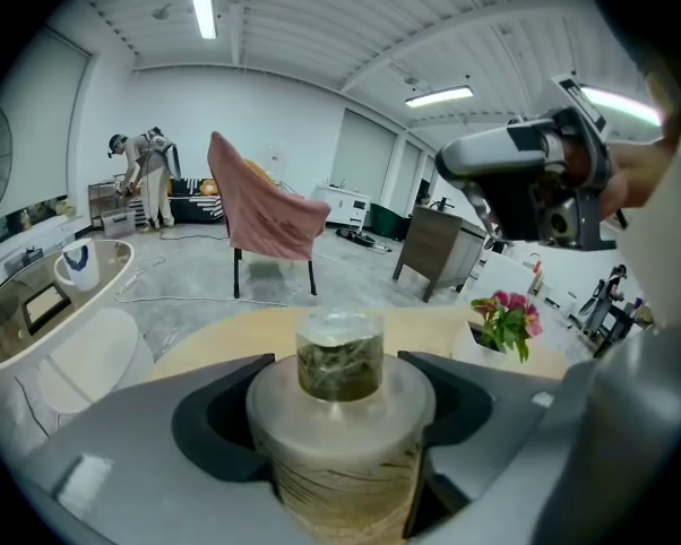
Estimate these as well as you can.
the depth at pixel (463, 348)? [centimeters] In this image, the depth of pixel (463, 348) is roughly 22.3 centimeters.
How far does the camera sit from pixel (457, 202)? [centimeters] Pixel (457, 202) has a depth from the camera of 503.5 centimeters.
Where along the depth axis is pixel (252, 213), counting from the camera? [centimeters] Measured from the camera, pixel (252, 213) is 78.9 centimeters away.
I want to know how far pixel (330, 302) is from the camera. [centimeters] Measured from the camera, pixel (330, 302) is 115.6 centimeters away.
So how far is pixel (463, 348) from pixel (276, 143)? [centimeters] A straight line from pixel (463, 348) to pixel (276, 143) would be 364.1 centimeters long.
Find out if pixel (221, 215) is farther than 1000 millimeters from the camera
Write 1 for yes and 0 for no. 1
